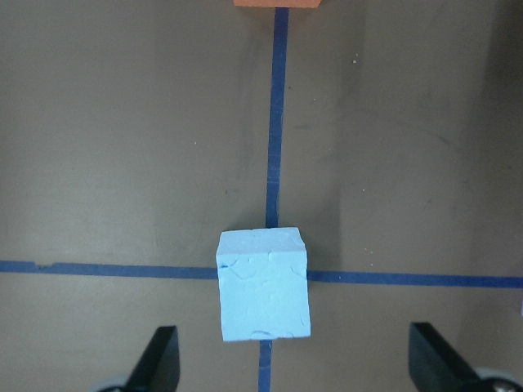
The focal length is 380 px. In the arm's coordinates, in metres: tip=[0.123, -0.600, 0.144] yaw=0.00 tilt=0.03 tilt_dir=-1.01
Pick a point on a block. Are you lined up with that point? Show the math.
Block: at (262, 261)
Where the gripper would land: (279, 267)
Offset right in the image ~ -0.011 m
Offset up in the image ~ 0.004 m
Image right, in the arm's axes = (cos(yaw), sin(yaw)) = (cos(0.00), sin(0.00)) = (1.000, 0.000)
Image up, in the arm's axes = (-sin(yaw), cos(yaw)) = (0.000, 1.000)
Move = offset right * image right + offset up * image up = -0.011 * (1.000, 0.000) + 0.004 * (0.000, 1.000) = (-0.011, 0.004) m
New position = tip + move = (0.123, -0.600) + (-0.011, 0.004) = (0.112, -0.596) m
Distance to move = sqrt((-0.011)**2 + 0.004**2) = 0.012 m
Lined up (within 0.02 m)? 0.012 < 0.02, so yes
